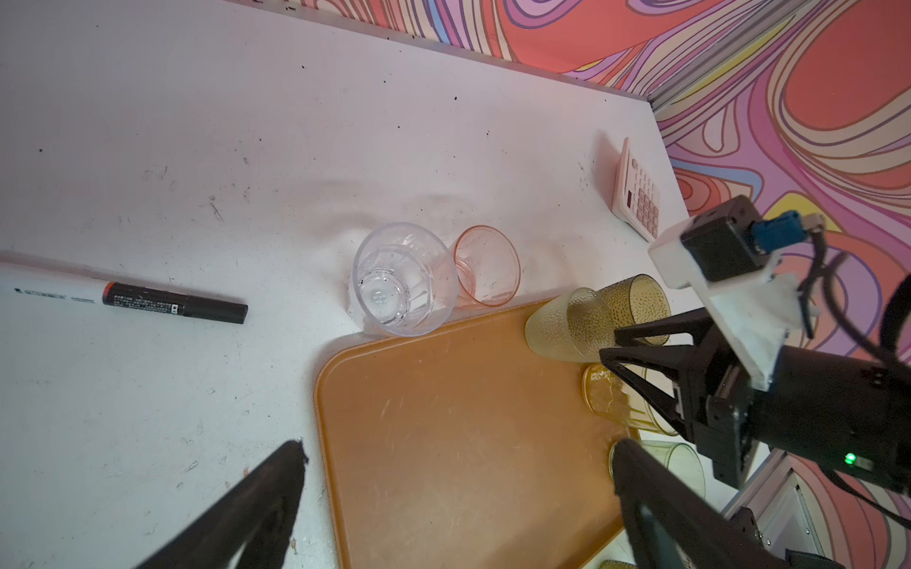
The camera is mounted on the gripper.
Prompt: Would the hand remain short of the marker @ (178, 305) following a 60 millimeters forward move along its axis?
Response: Yep.

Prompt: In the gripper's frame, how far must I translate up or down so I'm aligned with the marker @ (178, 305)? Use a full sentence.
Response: The up/down move of the end effector in its own frame that lines it up with the marker @ (178, 305) is 31 millimeters down.

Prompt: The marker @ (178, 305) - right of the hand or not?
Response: Nope.

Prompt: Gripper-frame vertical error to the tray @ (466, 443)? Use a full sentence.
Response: For the arm to point straight at the tray @ (466, 443), its up/down shift in the gripper's frame is 194 millimeters down.

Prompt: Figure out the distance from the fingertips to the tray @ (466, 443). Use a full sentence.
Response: The tray @ (466, 443) lies roughly 250 millimeters from the fingertips.

